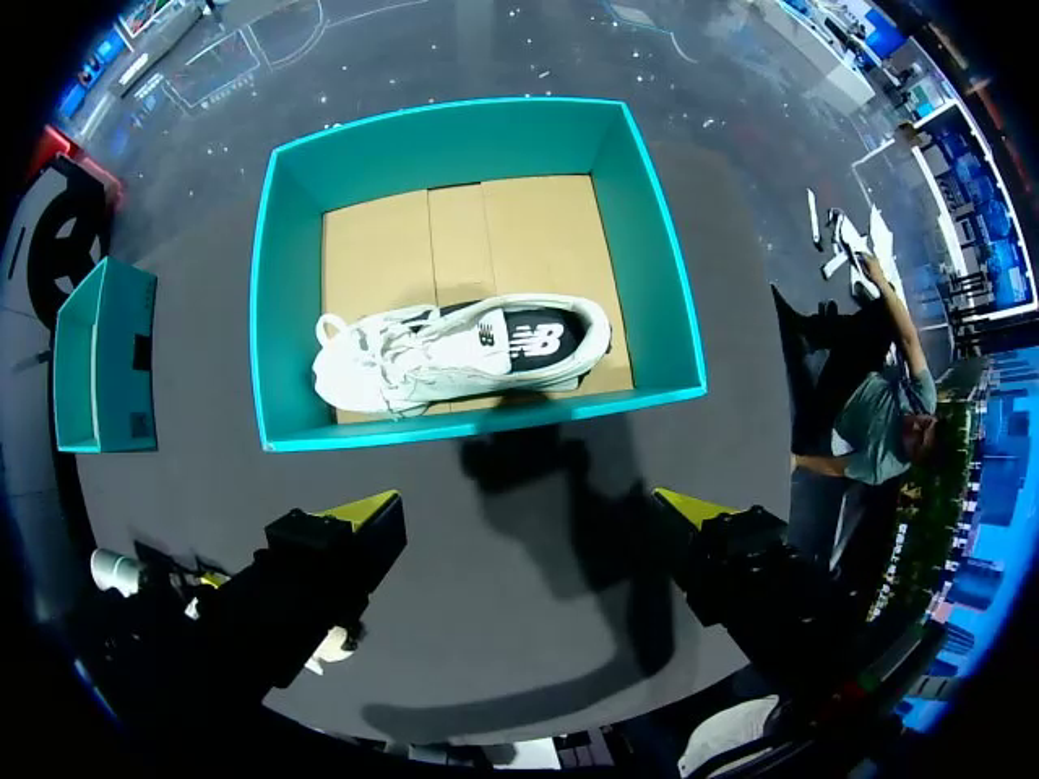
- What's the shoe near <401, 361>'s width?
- around 74 millimeters
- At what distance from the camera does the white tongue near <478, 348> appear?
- around 272 millimeters
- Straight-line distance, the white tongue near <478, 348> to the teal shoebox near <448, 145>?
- around 230 millimeters
